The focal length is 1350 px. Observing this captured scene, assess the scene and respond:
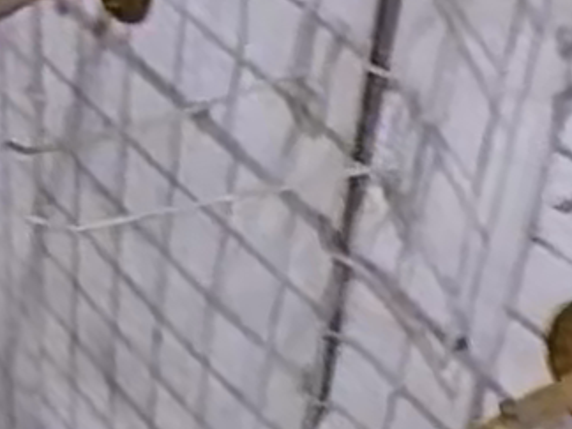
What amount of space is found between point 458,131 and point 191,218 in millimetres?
287

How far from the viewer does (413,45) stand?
666 millimetres

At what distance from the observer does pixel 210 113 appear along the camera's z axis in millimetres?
828

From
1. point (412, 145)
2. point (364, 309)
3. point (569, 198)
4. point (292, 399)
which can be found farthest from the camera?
point (292, 399)

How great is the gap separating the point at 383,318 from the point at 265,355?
144 mm

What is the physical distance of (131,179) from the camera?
3.111 feet

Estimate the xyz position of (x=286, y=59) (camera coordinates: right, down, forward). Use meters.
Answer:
(0.000, -0.085, 0.748)

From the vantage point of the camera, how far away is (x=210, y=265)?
900 millimetres

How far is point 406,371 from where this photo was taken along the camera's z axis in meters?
0.757

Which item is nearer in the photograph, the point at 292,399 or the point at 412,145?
the point at 412,145

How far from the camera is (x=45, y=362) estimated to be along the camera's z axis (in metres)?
1.171

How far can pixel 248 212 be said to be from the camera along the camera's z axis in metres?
0.845

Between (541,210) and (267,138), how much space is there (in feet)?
0.691

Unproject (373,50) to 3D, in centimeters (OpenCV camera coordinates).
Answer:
(4.4, -8.2, 68.8)

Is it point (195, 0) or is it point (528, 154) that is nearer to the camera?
point (528, 154)

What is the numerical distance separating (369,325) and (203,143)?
0.165 m

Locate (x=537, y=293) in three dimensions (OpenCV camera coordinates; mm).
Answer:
(123, 39, 660)

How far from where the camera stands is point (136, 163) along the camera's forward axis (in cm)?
94.1

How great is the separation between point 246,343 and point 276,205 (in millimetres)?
119

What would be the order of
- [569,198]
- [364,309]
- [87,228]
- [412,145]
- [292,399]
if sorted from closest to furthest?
[569,198] → [412,145] → [364,309] → [292,399] → [87,228]

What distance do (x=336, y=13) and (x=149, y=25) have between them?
20.4 cm

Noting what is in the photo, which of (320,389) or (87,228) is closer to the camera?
(320,389)

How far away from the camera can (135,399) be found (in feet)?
3.497
